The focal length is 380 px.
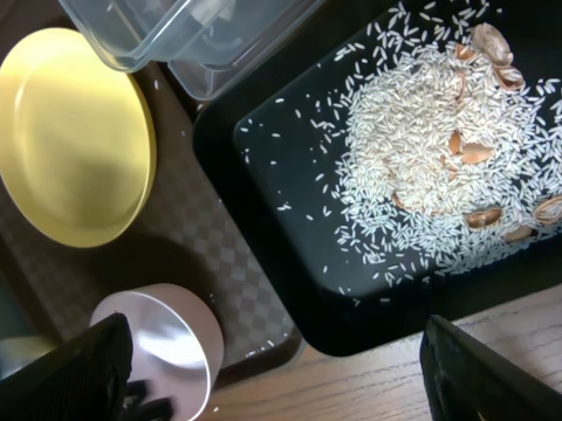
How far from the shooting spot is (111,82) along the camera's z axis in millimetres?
306

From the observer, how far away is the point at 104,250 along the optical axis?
356 mm

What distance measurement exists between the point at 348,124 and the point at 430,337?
18.7 cm

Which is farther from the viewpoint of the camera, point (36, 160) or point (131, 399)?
point (36, 160)

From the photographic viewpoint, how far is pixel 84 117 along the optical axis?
32.7cm

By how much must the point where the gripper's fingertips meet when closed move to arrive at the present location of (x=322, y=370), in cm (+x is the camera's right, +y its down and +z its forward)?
(3.5, 9.3, 20.8)

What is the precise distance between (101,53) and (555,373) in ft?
1.068

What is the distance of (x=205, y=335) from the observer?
302 millimetres

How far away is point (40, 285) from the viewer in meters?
0.401

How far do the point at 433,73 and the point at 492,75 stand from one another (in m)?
0.031

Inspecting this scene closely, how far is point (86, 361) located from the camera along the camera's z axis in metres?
0.074

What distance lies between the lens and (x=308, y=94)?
25.6 centimetres

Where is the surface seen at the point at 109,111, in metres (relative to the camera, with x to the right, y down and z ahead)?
(-0.145, -0.083, 0.316)

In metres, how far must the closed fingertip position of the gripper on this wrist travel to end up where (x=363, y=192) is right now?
0.179

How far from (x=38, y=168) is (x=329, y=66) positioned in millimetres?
293

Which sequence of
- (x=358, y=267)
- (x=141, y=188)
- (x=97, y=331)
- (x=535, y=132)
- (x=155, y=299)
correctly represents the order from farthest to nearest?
(x=141, y=188)
(x=155, y=299)
(x=358, y=267)
(x=535, y=132)
(x=97, y=331)

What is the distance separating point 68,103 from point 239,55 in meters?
0.172

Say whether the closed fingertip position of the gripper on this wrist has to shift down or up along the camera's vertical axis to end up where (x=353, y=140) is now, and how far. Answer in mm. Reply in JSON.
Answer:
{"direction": "up", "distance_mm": 80}

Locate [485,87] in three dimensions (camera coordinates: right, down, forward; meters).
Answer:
(0.116, -0.070, 0.218)

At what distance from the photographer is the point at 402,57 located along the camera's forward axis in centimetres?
23.0

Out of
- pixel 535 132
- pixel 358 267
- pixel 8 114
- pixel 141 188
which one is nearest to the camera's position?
pixel 535 132

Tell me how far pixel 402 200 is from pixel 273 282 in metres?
0.102

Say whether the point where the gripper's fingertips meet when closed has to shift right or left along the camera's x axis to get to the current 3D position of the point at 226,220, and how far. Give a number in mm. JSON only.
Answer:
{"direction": "left", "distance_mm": 41}

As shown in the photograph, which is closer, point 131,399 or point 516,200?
point 516,200

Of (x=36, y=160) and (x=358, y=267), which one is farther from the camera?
(x=36, y=160)

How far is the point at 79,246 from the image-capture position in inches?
13.56

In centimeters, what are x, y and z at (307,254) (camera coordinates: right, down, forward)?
(1.9, 3.3, 28.3)
